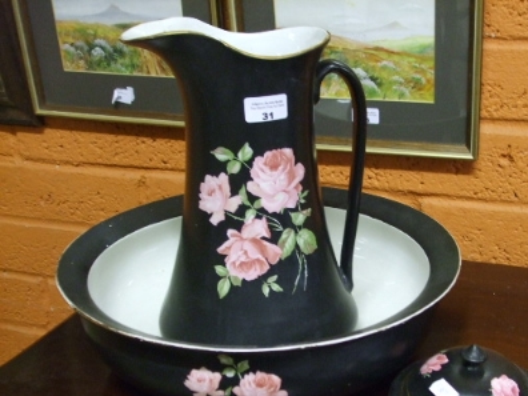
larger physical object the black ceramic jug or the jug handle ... the black ceramic jug
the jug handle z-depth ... 1129 mm
